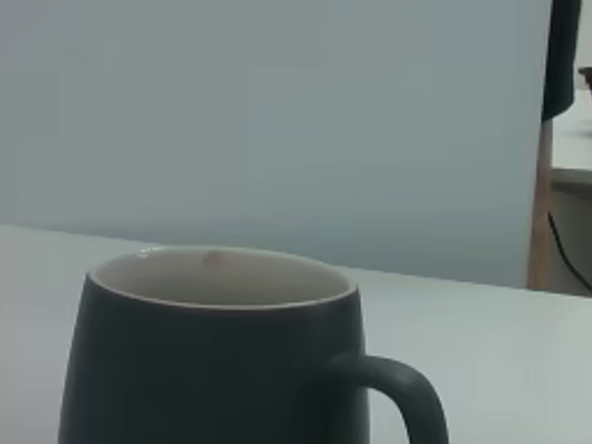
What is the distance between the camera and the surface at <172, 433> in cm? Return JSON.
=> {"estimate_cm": 39.0}
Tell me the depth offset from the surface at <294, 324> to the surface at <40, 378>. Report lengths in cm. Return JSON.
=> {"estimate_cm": 21.2}
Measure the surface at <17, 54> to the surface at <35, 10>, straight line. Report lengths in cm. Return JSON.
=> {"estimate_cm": 3.1}
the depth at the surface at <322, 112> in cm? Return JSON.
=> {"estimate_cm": 83.3}
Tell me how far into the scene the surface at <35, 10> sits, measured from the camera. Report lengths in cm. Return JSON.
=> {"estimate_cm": 85.1}
